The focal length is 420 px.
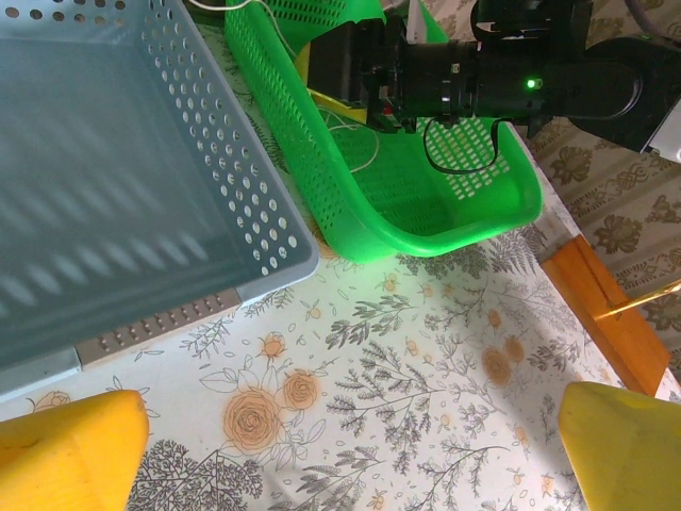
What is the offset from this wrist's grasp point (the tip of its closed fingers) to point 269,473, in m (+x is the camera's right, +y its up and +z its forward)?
(-0.051, -0.109, 0.178)

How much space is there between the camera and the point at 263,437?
0.280 m

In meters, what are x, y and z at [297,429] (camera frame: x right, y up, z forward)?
(-0.033, -0.123, 0.294)

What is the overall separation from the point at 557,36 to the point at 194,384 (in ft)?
1.069

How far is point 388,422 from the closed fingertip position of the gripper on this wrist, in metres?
0.262

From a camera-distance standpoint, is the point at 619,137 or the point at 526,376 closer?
the point at 619,137

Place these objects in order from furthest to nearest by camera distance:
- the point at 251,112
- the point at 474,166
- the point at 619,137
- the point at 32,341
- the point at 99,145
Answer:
the point at 474,166
the point at 251,112
the point at 99,145
the point at 619,137
the point at 32,341

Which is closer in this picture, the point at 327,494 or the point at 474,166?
the point at 327,494

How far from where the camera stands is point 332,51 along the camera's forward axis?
315 mm

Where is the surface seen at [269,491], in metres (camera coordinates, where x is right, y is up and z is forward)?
(-0.048, -0.152, 0.267)

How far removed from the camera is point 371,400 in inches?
13.17

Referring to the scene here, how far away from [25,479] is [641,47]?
32.6cm

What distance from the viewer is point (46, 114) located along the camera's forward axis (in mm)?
304

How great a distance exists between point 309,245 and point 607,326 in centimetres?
46.4

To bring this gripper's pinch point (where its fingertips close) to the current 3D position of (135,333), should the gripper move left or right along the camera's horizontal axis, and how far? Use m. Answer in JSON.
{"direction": "left", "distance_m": 0.099}

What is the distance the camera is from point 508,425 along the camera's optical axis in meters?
0.395

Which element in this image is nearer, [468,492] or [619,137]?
[619,137]

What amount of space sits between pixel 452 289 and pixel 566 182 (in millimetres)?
430

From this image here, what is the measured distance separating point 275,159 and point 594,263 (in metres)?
0.482

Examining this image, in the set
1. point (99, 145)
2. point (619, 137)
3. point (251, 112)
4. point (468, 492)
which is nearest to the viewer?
point (619, 137)

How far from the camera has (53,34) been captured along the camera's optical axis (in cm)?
33.1

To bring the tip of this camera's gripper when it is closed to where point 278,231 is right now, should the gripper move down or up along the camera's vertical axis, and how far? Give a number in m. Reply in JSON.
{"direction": "up", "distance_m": 0.052}

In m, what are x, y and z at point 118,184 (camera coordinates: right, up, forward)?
(-0.168, 0.053, 0.307)

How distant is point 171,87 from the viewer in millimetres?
349

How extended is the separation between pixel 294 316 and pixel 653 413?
278mm

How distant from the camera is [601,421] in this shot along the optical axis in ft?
0.261

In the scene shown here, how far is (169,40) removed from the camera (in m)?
0.327
